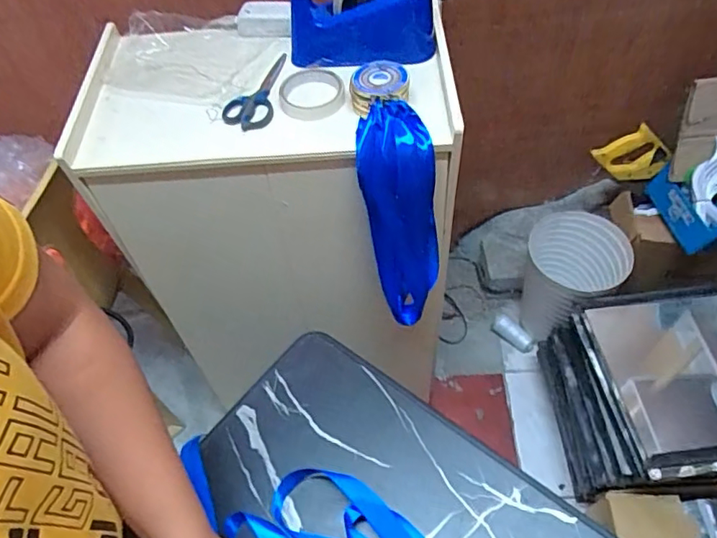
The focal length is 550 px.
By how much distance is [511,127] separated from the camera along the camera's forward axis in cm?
139.0

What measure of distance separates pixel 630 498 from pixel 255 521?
2.671 feet

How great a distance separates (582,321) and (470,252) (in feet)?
1.719

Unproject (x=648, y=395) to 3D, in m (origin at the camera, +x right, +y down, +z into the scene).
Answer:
(0.813, 0.355, 1.539)

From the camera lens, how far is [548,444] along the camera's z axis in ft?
4.122

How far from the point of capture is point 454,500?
568mm

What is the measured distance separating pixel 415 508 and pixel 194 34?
2.608 ft

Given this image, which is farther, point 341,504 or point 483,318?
point 483,318

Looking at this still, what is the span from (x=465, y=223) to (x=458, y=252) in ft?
0.323

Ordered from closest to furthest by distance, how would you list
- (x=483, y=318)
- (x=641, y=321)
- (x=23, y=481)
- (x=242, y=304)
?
(x=23, y=481) → (x=242, y=304) → (x=483, y=318) → (x=641, y=321)

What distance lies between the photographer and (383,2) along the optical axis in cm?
77.5

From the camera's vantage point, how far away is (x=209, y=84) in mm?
832

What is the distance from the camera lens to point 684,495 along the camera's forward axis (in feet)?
3.484

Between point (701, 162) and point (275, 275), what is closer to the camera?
point (275, 275)

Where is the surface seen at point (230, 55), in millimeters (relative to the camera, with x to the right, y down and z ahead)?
(-204, -338, 869)

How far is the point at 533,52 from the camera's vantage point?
122.1 centimetres

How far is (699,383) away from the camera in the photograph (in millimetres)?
1444

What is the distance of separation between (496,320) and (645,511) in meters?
0.574

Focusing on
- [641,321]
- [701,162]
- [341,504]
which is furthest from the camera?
[641,321]

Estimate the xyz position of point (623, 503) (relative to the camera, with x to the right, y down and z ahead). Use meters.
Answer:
(0.501, 0.445, 1.039)

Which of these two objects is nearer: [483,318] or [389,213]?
[389,213]

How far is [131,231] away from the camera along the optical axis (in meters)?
0.940

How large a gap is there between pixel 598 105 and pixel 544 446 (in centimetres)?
82.5
